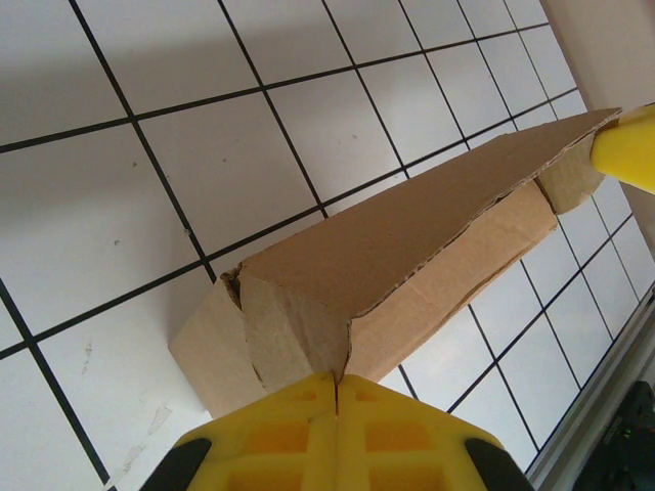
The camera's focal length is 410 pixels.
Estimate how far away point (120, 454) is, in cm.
21.6
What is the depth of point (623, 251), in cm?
55.0
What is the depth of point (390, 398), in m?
0.078
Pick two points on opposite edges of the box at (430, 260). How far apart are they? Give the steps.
Actual span ~ 21.9 cm
Edges: (189, 379), (601, 176)
Span in pixels = sqrt((601 - 189)**2 + (379 - 176)**2) = 459 px
